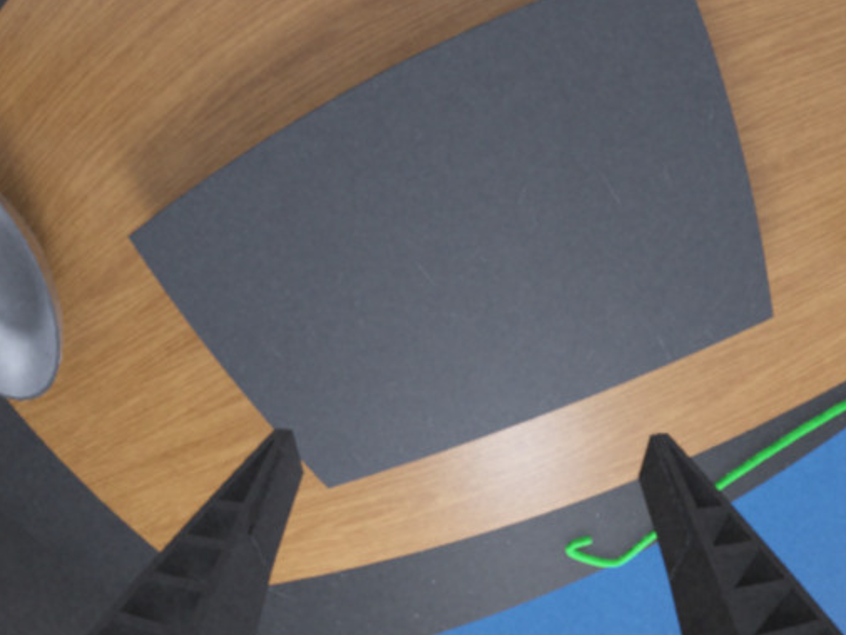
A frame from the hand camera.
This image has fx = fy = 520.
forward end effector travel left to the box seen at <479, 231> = 106 mm
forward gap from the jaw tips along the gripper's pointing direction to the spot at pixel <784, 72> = 136 mm
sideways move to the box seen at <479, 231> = 2 mm to the right
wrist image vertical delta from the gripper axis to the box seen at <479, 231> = 14 mm up
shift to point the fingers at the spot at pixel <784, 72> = 140 mm to the right, then 86 mm up
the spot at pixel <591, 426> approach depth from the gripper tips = 136 mm
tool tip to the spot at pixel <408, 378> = 124 mm
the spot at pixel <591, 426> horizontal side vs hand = right
